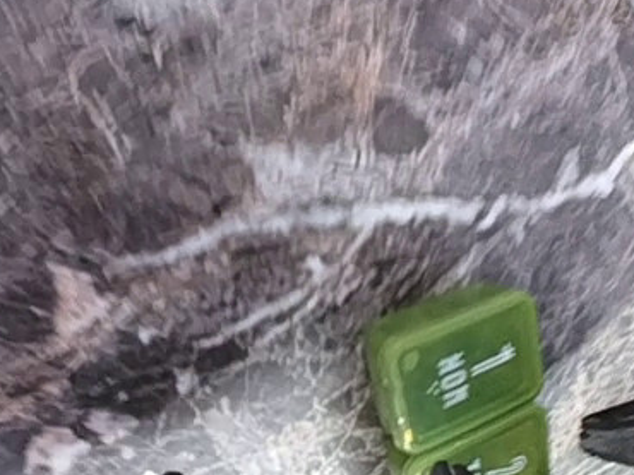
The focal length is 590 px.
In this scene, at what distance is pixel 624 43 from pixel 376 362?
0.448 feet

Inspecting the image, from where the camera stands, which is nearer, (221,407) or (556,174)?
(221,407)

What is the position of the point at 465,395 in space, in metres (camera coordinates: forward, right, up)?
(0.124, 0.032, -0.035)

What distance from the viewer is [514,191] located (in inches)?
6.14

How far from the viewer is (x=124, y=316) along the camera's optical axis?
4.77 inches

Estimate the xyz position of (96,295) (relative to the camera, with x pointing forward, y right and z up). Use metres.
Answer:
(0.119, -0.046, -0.013)

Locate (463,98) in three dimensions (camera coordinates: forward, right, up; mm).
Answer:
(148, 39, 36)

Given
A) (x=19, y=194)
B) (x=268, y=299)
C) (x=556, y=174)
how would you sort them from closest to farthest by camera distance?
(x=19, y=194), (x=268, y=299), (x=556, y=174)

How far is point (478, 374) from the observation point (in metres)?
0.125

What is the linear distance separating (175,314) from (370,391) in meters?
0.052

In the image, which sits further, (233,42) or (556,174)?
(556,174)

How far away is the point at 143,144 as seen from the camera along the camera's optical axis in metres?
0.120

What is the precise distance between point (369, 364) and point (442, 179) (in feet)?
0.165

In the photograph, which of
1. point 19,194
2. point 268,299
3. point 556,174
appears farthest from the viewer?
point 556,174

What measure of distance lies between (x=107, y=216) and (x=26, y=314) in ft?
0.090

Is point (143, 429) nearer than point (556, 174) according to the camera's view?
Yes

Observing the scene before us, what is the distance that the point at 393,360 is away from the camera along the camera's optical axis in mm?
118

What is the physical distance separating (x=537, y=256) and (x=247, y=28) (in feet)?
0.330

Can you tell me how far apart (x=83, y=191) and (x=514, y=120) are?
0.113 m

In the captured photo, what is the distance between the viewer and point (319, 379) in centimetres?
13.8

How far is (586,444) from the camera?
0.141 meters

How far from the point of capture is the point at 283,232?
0.435 ft

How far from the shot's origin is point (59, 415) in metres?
0.117
